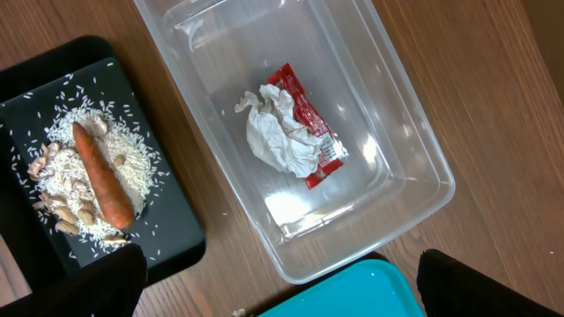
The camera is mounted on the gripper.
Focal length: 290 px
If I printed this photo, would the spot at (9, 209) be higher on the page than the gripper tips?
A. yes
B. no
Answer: A
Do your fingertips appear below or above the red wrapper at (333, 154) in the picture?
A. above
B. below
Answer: B
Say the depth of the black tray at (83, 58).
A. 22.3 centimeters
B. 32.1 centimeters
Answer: B
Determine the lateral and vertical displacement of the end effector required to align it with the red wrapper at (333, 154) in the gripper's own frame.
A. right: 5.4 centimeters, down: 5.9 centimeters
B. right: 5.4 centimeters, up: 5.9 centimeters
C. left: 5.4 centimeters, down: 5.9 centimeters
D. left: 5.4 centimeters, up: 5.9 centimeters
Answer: A
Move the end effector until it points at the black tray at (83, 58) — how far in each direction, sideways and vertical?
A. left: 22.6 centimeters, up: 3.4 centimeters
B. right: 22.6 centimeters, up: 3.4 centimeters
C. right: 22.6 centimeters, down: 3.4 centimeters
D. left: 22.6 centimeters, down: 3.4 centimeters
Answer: A
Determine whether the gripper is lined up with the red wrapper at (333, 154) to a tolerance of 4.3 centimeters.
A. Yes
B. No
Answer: B
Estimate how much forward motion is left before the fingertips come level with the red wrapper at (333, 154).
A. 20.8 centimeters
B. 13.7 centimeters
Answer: A
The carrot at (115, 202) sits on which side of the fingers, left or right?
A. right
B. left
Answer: B
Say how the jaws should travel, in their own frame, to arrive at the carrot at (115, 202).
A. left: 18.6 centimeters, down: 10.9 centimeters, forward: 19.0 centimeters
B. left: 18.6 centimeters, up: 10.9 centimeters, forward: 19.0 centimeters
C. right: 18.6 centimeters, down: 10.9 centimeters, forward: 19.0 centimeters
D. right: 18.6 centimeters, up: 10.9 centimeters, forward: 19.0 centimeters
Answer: A
